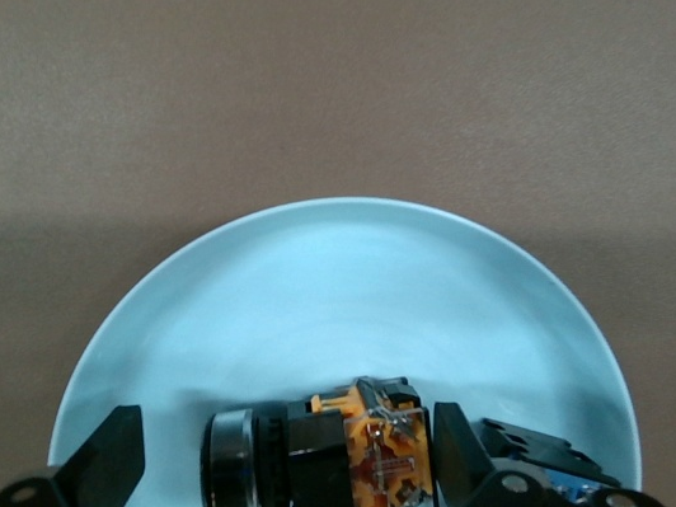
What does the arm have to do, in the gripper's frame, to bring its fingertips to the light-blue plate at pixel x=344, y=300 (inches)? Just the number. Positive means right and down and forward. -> [0.7, -1.5, 0.2]
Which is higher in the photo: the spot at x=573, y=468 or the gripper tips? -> The gripper tips
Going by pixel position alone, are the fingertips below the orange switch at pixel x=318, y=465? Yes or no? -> No
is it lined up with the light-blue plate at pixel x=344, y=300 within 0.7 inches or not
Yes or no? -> No
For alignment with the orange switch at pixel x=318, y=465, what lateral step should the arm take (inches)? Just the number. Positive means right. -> 0.4
